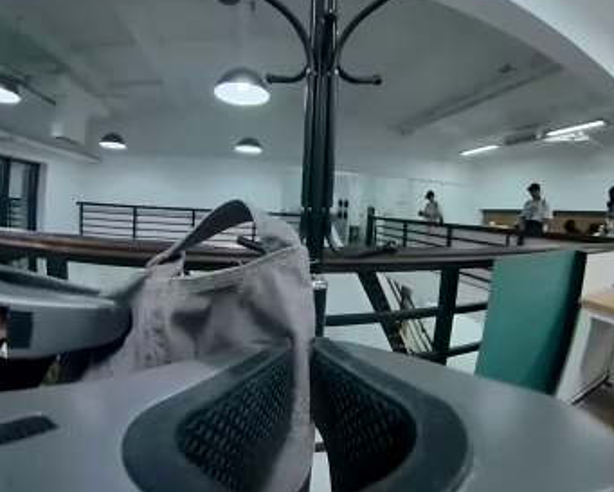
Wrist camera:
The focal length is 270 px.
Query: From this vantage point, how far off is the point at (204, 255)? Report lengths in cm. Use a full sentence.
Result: The point at (204, 255) appears at a camera distance of 72.3 cm.
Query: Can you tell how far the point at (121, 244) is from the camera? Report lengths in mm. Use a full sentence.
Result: The camera is separated from the point at (121, 244) by 704 mm.
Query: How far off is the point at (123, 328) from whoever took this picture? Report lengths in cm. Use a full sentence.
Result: Relative to the camera, the point at (123, 328) sits at a depth of 13.5 cm.
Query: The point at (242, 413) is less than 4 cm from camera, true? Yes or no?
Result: No.
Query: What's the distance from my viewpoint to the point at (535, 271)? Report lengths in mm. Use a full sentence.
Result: The point at (535, 271) lies at roughly 871 mm from the camera.
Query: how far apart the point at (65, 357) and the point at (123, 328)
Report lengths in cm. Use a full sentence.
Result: A straight line from the point at (65, 357) to the point at (123, 328) would be 3.6 cm long.
